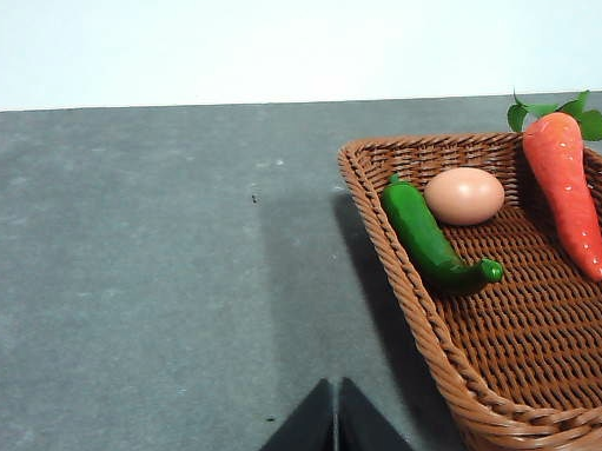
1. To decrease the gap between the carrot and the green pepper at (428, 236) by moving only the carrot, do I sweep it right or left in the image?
Left.
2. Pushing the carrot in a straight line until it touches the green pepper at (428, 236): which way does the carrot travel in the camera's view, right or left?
Left.
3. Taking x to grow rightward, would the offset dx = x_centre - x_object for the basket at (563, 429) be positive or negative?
Negative.
